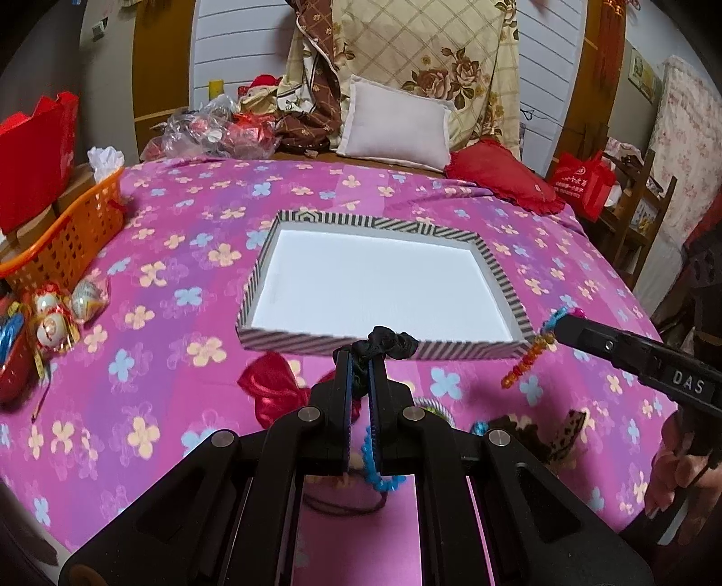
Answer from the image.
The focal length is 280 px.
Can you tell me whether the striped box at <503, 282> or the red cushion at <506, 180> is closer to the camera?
the striped box
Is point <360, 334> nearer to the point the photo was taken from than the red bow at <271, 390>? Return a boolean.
false
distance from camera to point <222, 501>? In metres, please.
approximately 0.046m
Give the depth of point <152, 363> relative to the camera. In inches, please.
approximately 9.0in
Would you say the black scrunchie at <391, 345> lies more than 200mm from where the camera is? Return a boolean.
false
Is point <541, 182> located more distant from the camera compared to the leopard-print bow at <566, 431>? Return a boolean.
true
